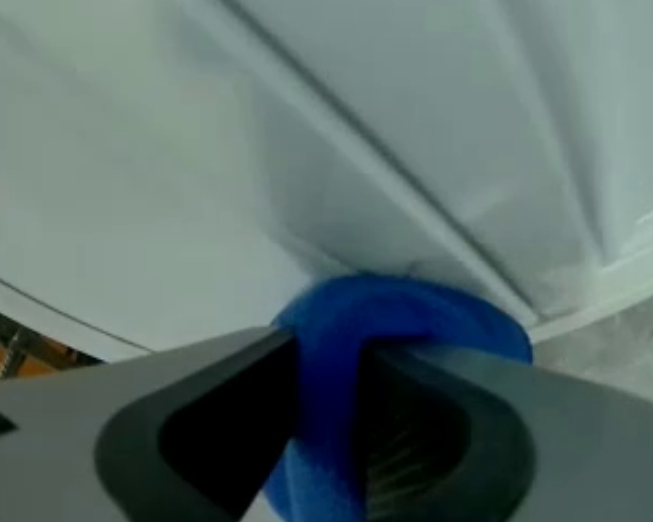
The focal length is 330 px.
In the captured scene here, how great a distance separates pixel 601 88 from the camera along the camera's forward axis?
0.055 meters

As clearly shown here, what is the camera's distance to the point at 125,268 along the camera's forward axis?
141 millimetres

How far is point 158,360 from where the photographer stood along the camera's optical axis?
8.3cm

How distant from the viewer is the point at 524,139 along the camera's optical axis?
69 mm

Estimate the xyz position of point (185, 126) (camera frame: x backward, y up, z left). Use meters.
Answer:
(-0.069, 0.030, 0.034)

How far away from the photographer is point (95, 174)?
8.6cm

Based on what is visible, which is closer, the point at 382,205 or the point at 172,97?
the point at 172,97

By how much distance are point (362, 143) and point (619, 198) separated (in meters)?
0.091

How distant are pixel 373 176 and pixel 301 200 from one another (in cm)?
2.2

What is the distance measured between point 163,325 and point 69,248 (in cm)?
8.8

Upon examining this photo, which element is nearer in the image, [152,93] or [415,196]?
[152,93]

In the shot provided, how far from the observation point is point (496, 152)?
0.073 metres

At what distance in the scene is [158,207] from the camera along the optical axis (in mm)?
99

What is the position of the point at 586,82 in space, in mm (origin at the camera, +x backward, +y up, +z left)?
(-54, 35, -58)

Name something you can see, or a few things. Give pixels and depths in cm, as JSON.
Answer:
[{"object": "blue cloth", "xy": [388, 325], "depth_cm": 10.6}]

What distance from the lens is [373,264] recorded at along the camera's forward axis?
120mm

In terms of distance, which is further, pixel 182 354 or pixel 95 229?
pixel 95 229

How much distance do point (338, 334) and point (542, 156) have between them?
0.077 metres
